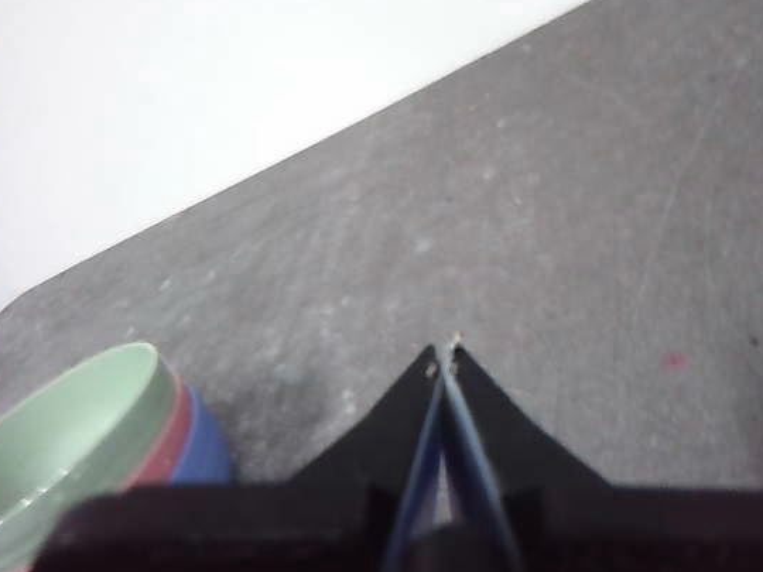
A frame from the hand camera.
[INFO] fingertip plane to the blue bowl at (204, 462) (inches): 6
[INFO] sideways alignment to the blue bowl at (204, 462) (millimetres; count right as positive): -129
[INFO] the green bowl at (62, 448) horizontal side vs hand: left
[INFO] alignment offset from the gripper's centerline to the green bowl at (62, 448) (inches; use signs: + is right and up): (-9, -8)
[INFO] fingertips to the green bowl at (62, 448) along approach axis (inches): 8
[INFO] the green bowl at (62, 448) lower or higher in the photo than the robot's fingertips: lower
